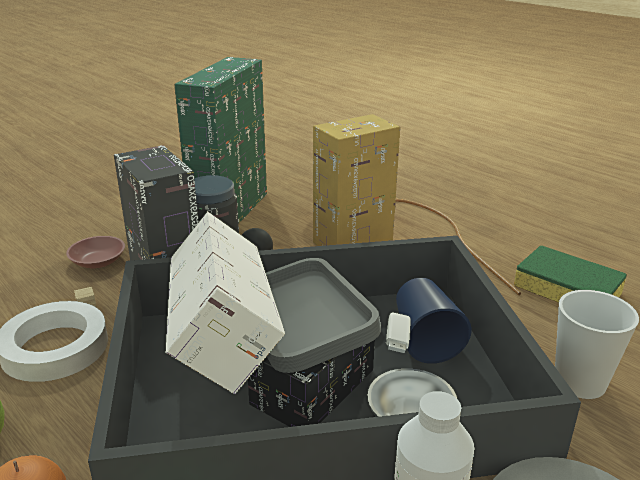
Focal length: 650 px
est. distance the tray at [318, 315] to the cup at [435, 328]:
16 centimetres
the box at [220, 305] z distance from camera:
51 centimetres
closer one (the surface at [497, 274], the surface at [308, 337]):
the surface at [308, 337]
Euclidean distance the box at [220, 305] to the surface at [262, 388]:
14 centimetres
